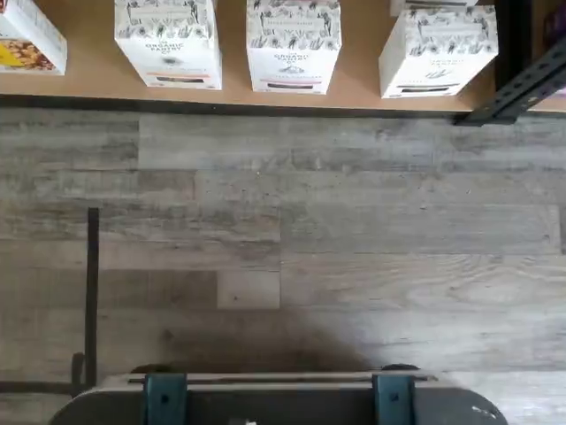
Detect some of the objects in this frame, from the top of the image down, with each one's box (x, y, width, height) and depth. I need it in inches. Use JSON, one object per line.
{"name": "white snack box", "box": [247, 0, 94, 95], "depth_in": 27.1}
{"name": "white tea box", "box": [115, 0, 107, 89], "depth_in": 27.4}
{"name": "white snack box", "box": [0, 0, 67, 75], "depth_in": 29.6}
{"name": "white snack box", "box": [379, 6, 119, 92], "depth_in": 27.2}

